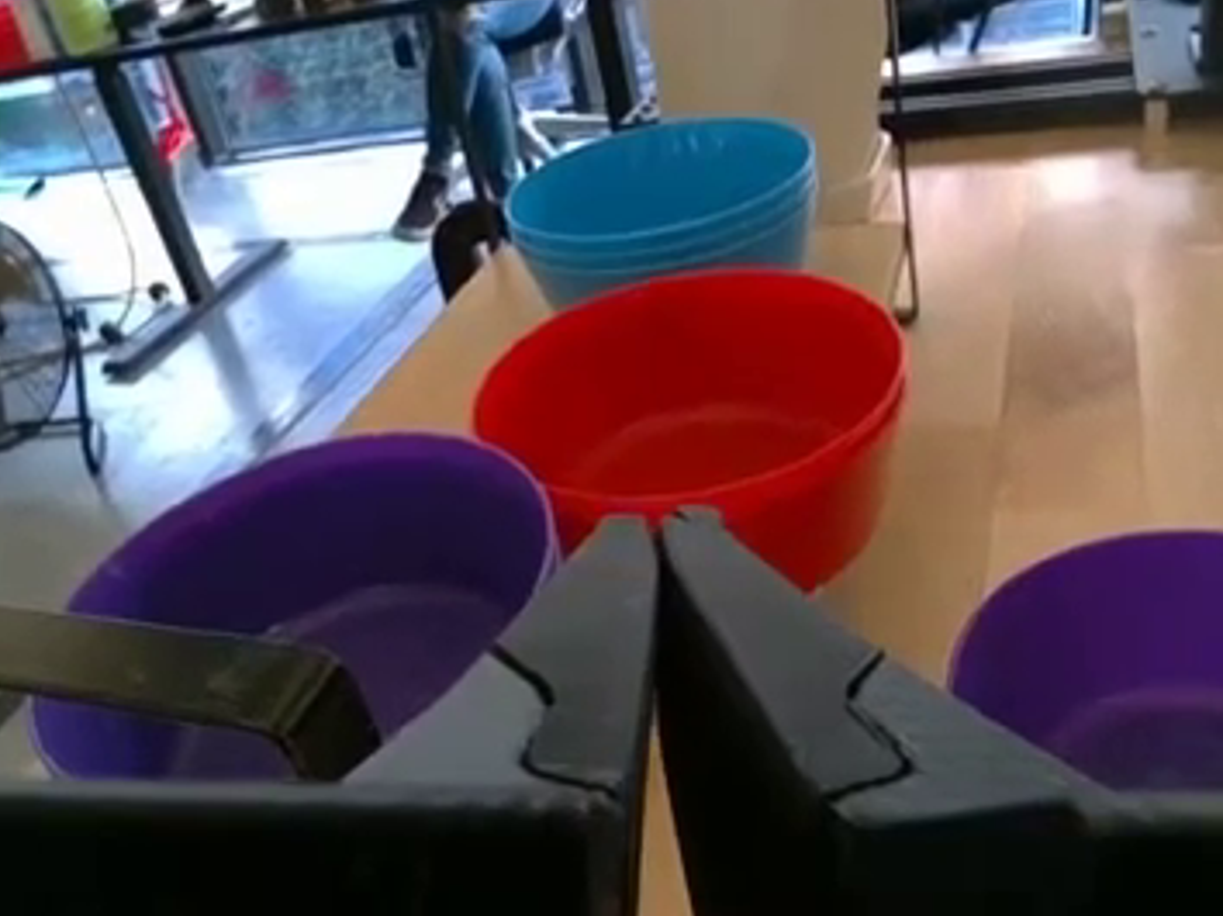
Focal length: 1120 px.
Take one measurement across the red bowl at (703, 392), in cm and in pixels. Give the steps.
Real size ≈ 11.8 cm
Edge pixels: (486, 381), (889, 445)
Apparent size = sqrt((889 - 486)^2 + (445 - 381)^2) = 408 px
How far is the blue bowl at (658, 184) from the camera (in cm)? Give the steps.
Real size ≈ 12.2 cm
Edge pixels: (509, 226), (814, 150)
Apparent size = sqrt((814 - 509)^2 + (226 - 150)^2) = 314 px
Distance = focal length * real size / apparent size = 1120 * 12.2 / 314 = 43.5 cm
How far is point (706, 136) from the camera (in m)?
0.466
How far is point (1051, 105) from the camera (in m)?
0.675
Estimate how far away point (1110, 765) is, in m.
0.286
